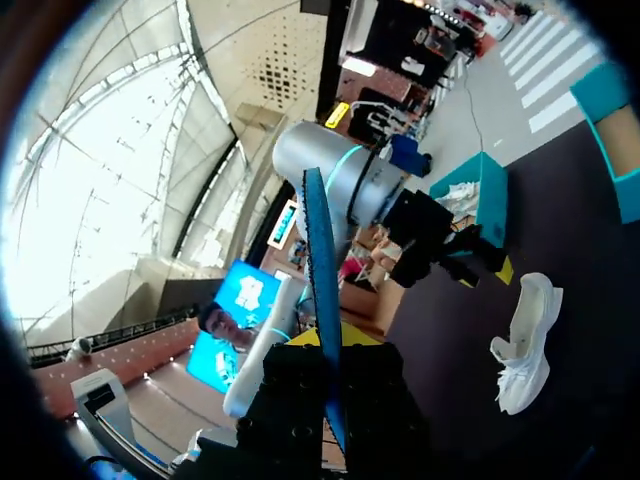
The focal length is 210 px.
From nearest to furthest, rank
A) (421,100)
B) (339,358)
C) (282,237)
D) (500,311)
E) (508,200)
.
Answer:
(339,358) < (500,311) < (508,200) < (421,100) < (282,237)

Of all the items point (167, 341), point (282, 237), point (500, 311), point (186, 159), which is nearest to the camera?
point (500, 311)

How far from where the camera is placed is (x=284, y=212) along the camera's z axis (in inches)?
287.10

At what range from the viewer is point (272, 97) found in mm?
5055

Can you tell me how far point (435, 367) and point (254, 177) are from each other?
6.56 metres

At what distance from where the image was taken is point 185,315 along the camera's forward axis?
4462 mm

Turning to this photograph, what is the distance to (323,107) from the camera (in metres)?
5.91

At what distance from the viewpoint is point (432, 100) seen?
4302 mm

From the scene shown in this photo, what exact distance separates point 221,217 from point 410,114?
6404 millimetres

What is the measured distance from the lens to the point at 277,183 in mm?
6970

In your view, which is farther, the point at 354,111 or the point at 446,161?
the point at 354,111

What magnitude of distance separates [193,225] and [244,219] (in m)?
1.67

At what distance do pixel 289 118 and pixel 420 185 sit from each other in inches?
189.18

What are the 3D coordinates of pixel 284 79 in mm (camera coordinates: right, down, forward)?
(-1433, -4822, 4569)

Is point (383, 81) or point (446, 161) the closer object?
point (446, 161)

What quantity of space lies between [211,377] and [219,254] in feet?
17.40

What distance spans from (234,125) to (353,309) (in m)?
6.01

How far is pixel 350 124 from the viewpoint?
5.58m

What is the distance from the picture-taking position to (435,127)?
371.4 centimetres

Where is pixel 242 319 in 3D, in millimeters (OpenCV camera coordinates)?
(-688, 552, 1412)

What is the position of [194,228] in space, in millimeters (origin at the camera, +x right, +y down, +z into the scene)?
(-3884, -489, 4933)

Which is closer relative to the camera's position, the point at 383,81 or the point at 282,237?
the point at 383,81

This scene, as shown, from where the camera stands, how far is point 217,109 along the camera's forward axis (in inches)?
159.54
